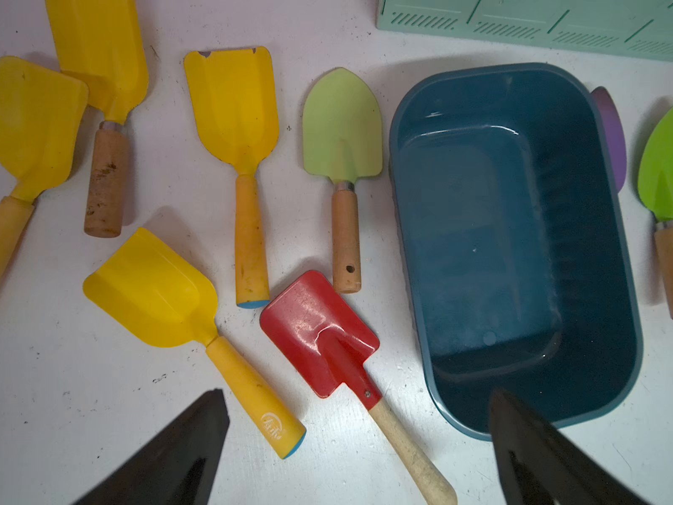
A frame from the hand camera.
> Does the yellow shovel at 38,99 fall inside the right half of the frame?
no
> If the aim is to nudge the yellow shovel at 38,99 so it ends up nearer the purple shovel at 619,150, should the gripper contact the yellow shovel at 38,99 on its left or right side from the camera's perspective?
left
